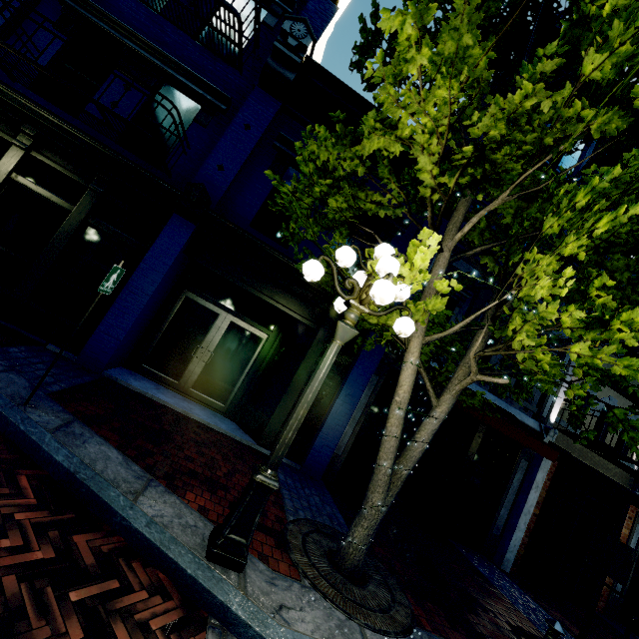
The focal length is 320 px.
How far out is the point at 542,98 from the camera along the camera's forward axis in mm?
2846

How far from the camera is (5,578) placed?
2.09 metres

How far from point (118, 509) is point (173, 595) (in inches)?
36.0

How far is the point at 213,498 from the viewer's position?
13.5 ft

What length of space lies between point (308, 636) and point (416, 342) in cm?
319

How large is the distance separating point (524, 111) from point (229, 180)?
18.7ft

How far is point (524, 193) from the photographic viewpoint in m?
3.70

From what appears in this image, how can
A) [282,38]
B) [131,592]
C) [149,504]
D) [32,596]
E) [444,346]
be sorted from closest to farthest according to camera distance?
[32,596] < [131,592] < [149,504] < [444,346] < [282,38]

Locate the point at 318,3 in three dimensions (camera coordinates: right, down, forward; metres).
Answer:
(-0.04, -7.58, 7.67)

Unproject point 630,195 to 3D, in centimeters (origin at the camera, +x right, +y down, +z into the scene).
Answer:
(379, -151, 389)

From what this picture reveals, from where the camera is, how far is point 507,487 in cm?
848

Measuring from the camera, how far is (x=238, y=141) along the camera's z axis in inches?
278

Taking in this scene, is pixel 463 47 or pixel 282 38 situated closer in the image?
pixel 463 47

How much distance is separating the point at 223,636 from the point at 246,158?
7646mm

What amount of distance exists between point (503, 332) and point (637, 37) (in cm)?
279

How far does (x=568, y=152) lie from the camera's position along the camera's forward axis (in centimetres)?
582

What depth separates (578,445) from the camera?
9.38 m

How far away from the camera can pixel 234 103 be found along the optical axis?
733cm

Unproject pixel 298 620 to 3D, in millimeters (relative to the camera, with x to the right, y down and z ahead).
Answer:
(-192, 2694, 2859)

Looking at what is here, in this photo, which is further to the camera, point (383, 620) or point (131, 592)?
point (383, 620)

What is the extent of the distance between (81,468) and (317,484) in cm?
460

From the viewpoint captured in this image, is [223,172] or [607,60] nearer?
[607,60]

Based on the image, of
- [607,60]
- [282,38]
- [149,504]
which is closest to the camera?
[607,60]
